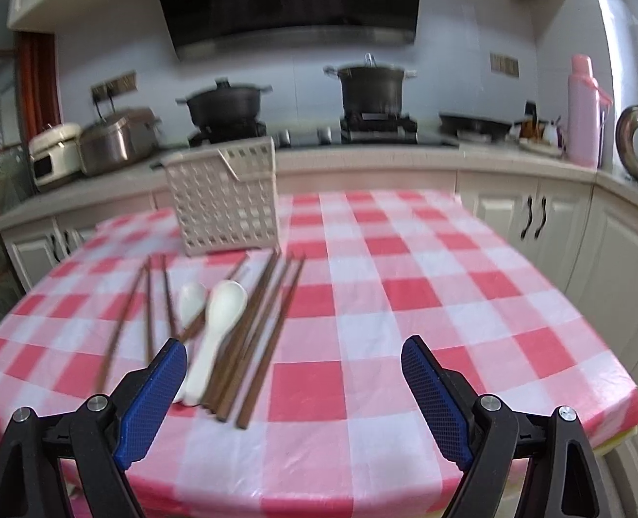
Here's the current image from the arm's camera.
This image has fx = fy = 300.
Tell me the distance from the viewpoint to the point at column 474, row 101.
1080mm
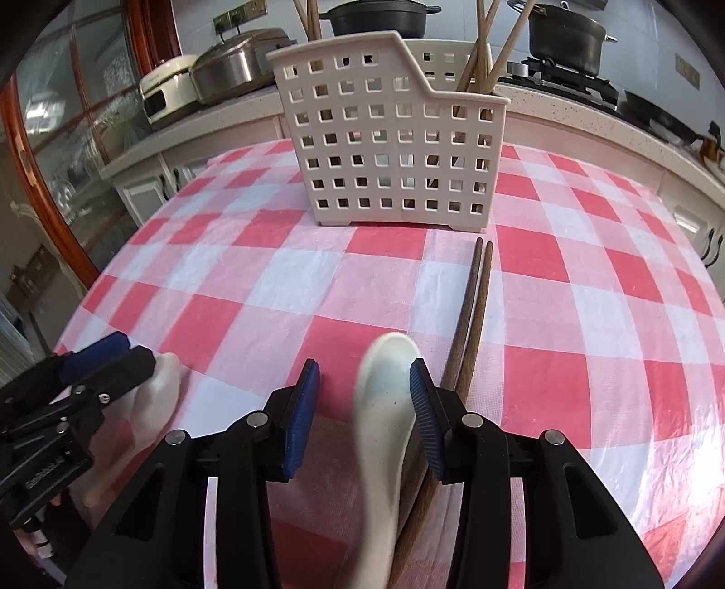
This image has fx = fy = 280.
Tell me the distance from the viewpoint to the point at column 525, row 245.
191mm
